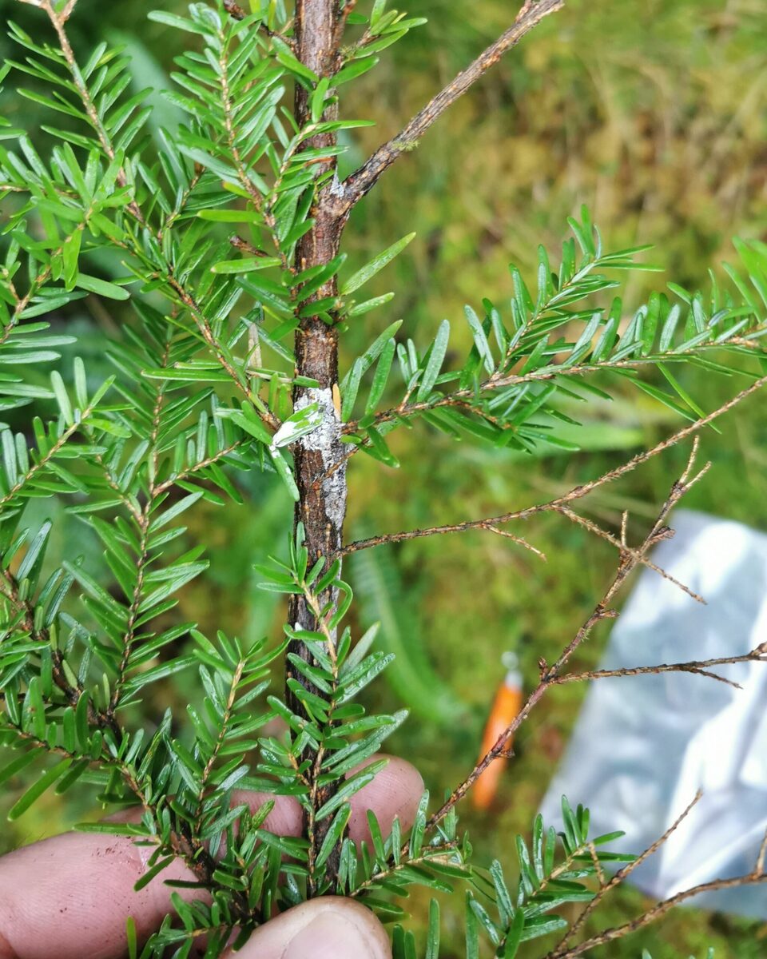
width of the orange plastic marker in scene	22 mm
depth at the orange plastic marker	748 mm
